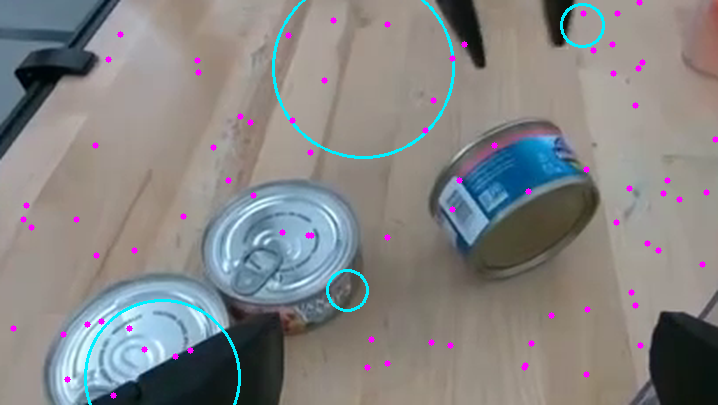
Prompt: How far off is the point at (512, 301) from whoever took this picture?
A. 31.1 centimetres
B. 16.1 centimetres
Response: A

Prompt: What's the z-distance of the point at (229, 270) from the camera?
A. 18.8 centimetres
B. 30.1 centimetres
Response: B

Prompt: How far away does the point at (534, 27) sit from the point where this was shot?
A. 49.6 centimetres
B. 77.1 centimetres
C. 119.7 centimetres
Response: A

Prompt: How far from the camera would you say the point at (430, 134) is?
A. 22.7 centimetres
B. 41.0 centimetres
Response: B

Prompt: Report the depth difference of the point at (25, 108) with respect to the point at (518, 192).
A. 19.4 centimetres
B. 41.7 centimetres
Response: A

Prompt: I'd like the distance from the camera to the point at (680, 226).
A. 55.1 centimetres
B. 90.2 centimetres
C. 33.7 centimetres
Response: C

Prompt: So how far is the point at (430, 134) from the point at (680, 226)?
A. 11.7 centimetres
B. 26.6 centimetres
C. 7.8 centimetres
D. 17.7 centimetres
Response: D

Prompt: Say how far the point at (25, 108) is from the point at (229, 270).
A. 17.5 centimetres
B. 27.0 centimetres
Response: B

